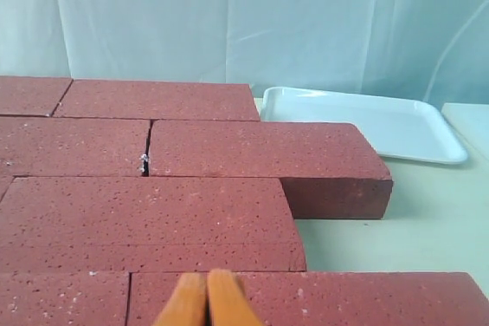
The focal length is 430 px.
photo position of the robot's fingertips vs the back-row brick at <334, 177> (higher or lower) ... lower
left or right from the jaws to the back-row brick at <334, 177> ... right
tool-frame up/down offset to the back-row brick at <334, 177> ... down by 6 cm
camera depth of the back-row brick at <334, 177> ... 40 cm
